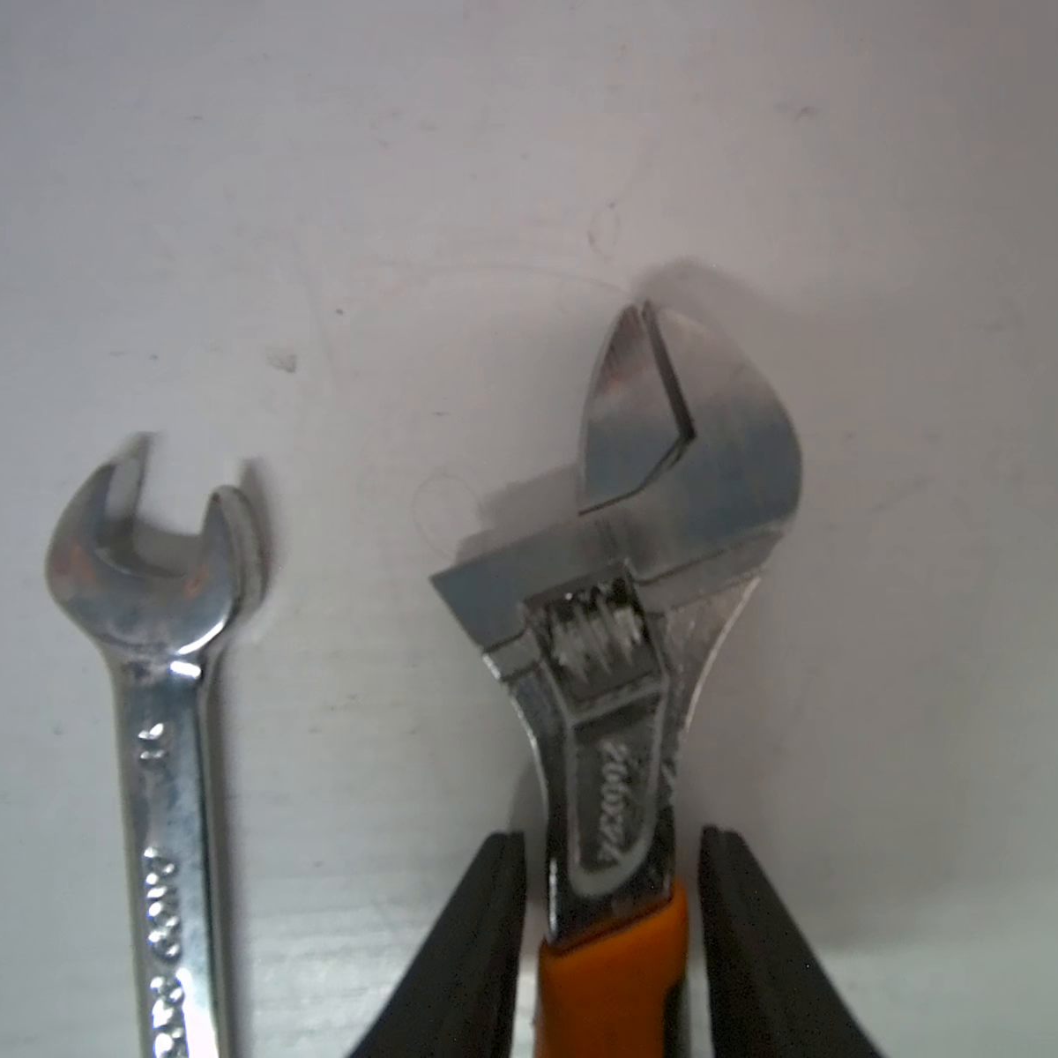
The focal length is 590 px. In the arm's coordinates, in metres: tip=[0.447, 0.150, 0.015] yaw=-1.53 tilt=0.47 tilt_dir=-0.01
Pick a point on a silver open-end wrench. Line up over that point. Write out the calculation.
Silver open-end wrench: pixel (161, 733)
Going straight down, the gripper lands at: (604, 864)
Gap right in the picture ≈ -0.068 m
Gap up in the picture ≈ 0.021 m
Picture right, in the arm's axes = (cos(yaw), sin(yaw)) = (cos(-1.53), sin(-1.53)) = (0.041, -0.999)
Picture up, in the arm's axes = (-sin(yaw), cos(yaw)) = (0.999, 0.041)
Move = gap right · picture right + gap up · picture up = -0.068 · (0.041, -0.999) + 0.021 · (0.999, 0.041) = (0.018, 0.069) m
Target = tip + move = (0.447, 0.150) + (0.018, 0.069) = (0.465, 0.219) m
Length of the move = √(0.018² + 0.069²) = 0.071 m
Lined up before the move (within 0.02 m)? 0.071 ≥ 0.02, so no
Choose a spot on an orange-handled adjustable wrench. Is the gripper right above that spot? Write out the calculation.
Orange-handled adjustable wrench: pixel (637, 567)
Going straight down, the gripper lands at: (604, 864)
Gap right in the picture ≈ 0.004 m
Gap up in the picture ≈ 0.046 m
Picture right, in the arm's axes = (cos(yaw), sin(yaw)) = (cos(-1.53), sin(-1.53)) = (0.041, -0.999)
Picture up, in the arm's axes = (-sin(yaw), cos(yaw)) = (0.999, 0.041)
Move = gap right · picture right + gap up · picture up = 0.004 · (0.041, -0.999) + 0.046 · (0.999, 0.041) = (0.046, -0.002) m
Target = tip + move = (0.447, 0.150) + (0.046, -0.002) = (0.493, 0.148) m
Length of the move = √(0.046² + (-0.002)²) = 0.046 m
Lined up (within 0.02 m)? 0.046 ≥ 0.02, so no
